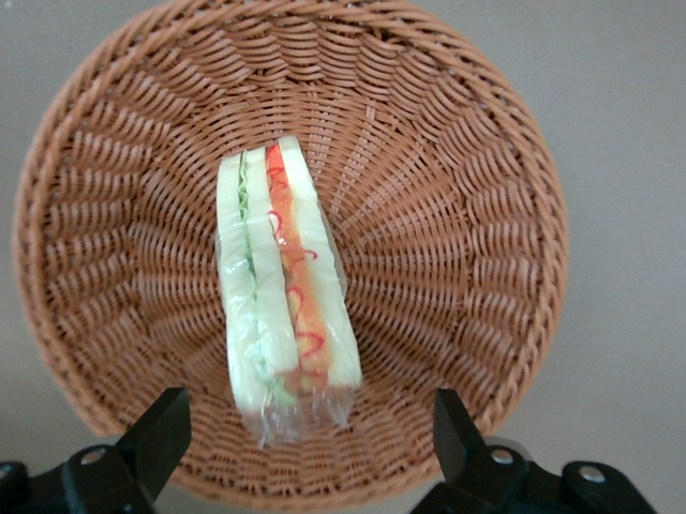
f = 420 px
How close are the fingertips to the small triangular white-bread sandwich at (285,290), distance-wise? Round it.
The small triangular white-bread sandwich at (285,290) sits 0.04 meters from the gripper's fingertips.
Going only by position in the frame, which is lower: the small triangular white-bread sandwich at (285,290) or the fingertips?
In the frame, the fingertips appear lower than the small triangular white-bread sandwich at (285,290).
